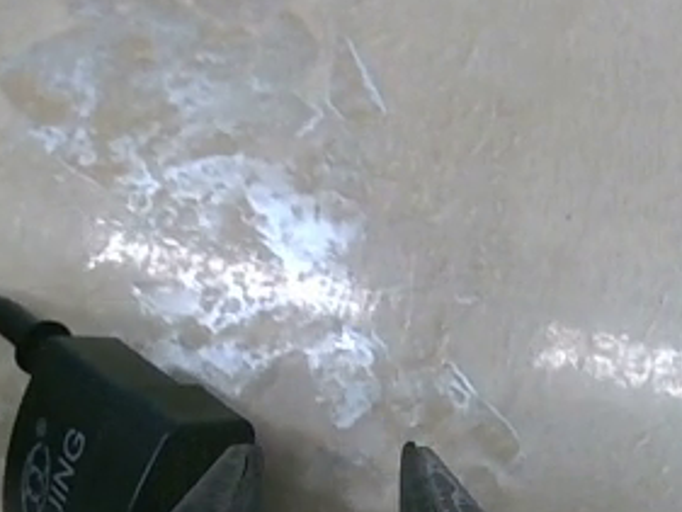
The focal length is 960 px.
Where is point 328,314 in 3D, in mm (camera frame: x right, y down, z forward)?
(-3, 13, 205)

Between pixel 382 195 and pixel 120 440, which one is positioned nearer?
pixel 120 440

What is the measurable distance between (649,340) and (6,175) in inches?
6.06

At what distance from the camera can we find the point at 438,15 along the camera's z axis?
21.5 cm

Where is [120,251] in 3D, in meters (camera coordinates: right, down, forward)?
(-0.051, -0.001, 0.222)

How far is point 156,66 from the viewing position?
0.230 meters

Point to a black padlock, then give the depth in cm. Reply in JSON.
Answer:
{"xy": [93, 462], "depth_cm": 16.9}

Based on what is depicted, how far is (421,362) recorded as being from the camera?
0.649ft

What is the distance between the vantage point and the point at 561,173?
19.9 centimetres

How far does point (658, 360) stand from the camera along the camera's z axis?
186mm

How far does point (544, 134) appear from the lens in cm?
20.2

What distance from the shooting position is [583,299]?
192 mm

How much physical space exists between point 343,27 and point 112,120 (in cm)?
5.8

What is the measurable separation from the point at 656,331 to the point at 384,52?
0.277ft

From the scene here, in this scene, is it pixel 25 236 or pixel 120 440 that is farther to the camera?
pixel 25 236

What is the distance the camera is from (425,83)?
212 mm

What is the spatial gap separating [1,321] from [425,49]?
0.113 metres

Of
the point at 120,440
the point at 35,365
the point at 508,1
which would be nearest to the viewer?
the point at 120,440
